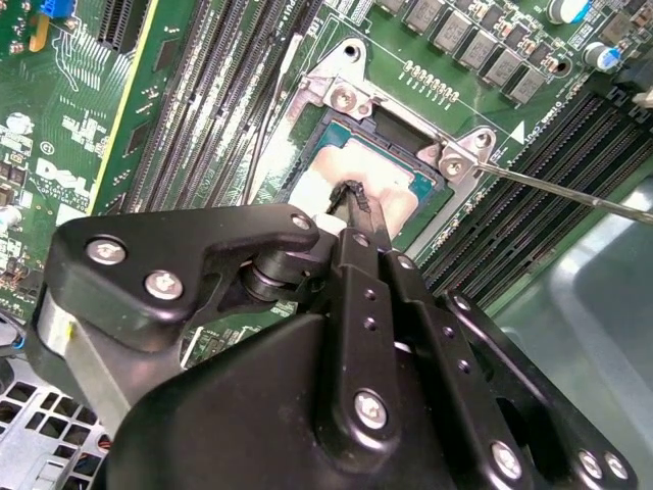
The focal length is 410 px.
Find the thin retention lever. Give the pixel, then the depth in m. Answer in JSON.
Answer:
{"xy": [569, 192], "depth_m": 0.106}

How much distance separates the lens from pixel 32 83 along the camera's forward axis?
0.141 metres

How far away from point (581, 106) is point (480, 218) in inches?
2.03

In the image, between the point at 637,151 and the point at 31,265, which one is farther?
the point at 31,265

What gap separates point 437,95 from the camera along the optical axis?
0.139 meters

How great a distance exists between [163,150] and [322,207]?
6.3cm

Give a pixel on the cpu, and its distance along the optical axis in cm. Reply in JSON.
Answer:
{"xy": [352, 169], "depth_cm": 14.7}

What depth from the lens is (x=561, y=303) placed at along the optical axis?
16.5cm

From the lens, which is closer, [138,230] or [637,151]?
[138,230]

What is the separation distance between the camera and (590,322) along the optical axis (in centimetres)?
15.0

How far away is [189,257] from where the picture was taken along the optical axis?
0.082 m

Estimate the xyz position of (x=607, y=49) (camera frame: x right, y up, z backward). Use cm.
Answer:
(8.7, 5.9, -12.3)

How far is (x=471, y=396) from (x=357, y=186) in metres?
0.087

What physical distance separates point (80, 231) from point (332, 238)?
74mm

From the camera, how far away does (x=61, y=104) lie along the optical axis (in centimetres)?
14.5

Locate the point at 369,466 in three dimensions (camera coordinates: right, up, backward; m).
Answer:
(0.007, -0.034, -0.060)

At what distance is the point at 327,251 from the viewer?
12.2 centimetres

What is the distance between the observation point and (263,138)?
0.148m
